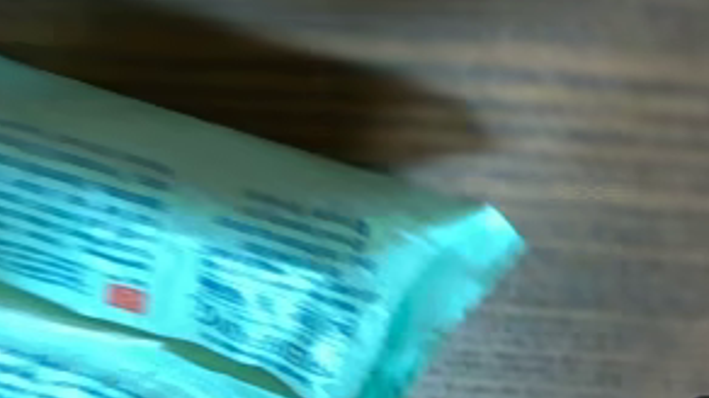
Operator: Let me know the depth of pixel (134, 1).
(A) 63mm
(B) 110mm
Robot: B
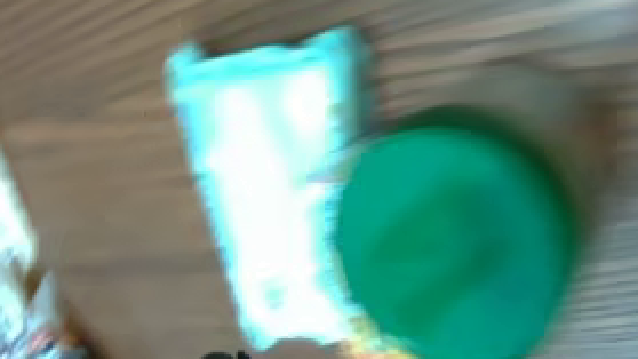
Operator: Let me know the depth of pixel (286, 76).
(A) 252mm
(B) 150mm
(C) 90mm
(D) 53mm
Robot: A
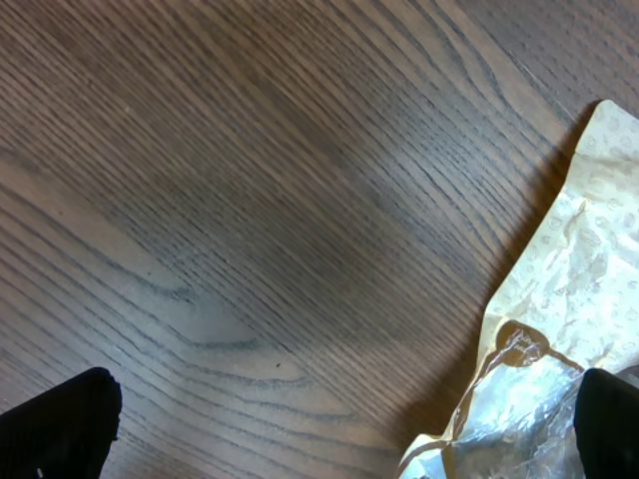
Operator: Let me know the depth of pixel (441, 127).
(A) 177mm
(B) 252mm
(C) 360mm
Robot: A
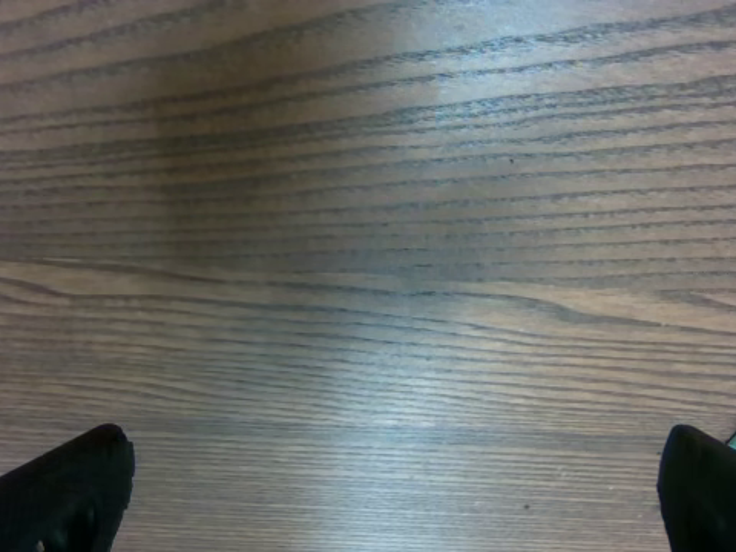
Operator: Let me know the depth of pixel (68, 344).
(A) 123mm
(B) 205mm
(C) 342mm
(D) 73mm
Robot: B
